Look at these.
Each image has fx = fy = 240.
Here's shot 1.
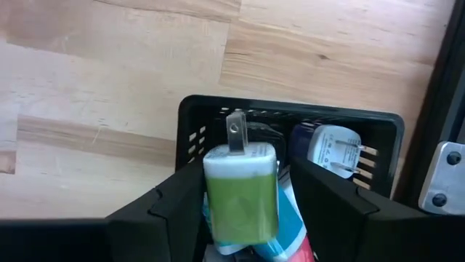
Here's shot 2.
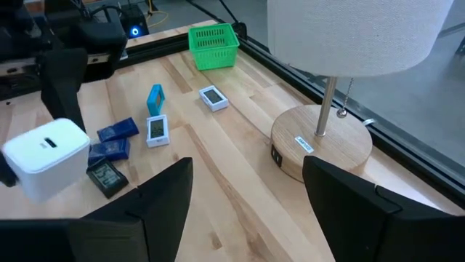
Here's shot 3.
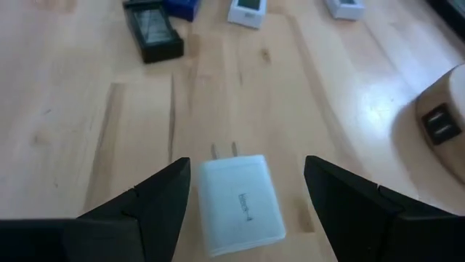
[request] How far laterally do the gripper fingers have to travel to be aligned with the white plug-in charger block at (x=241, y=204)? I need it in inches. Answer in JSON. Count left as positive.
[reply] {"left_in": 0.2}
